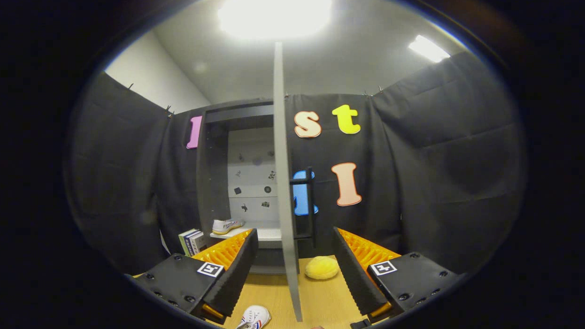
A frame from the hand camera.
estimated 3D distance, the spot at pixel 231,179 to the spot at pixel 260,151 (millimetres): 104
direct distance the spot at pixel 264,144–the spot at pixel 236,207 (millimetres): 184
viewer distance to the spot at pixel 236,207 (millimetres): 334
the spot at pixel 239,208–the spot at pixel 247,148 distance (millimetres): 164
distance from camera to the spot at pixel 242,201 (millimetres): 337
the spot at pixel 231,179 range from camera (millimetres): 347
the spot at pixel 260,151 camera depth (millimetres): 354
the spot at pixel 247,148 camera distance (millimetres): 356
